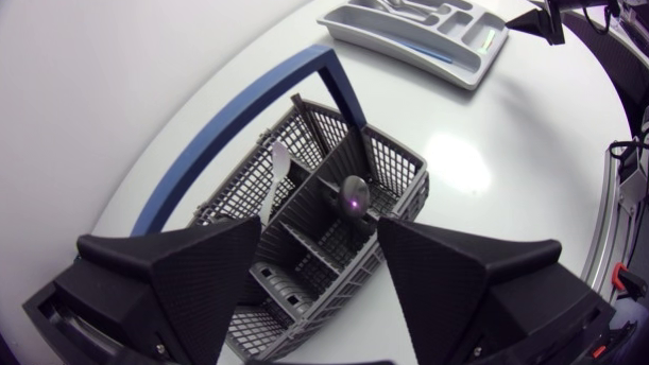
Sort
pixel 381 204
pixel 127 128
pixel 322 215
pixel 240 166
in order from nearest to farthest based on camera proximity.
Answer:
1. pixel 240 166
2. pixel 322 215
3. pixel 381 204
4. pixel 127 128

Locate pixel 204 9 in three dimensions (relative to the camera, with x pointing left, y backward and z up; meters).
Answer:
(0.311, -0.443, 0.441)

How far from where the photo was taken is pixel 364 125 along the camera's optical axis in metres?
0.204

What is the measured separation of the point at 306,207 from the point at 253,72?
0.431m

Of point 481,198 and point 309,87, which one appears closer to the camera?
point 481,198

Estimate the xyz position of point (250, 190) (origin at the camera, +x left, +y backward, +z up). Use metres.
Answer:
(0.082, -0.257, -0.010)

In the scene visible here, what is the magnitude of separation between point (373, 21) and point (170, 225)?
58.5 cm

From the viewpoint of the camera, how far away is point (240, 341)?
0.169 meters

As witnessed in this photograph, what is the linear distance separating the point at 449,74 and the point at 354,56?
0.202 meters

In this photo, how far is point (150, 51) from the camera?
16.16 inches

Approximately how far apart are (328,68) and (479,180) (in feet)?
0.802

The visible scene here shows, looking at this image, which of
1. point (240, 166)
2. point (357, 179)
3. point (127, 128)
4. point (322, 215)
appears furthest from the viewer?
point (127, 128)

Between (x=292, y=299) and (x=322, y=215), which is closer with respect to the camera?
(x=292, y=299)

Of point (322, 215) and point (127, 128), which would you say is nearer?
point (322, 215)

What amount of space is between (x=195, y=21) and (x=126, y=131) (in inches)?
13.57

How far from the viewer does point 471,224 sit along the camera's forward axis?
248mm

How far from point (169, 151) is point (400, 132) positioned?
502 millimetres

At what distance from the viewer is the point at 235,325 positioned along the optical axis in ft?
0.597

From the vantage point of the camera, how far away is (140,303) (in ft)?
0.113

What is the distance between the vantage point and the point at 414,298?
0.077 m

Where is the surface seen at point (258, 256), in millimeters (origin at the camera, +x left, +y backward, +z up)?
(58, -202, -66)

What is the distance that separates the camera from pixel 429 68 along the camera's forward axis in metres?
0.340

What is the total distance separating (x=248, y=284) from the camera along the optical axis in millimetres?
214
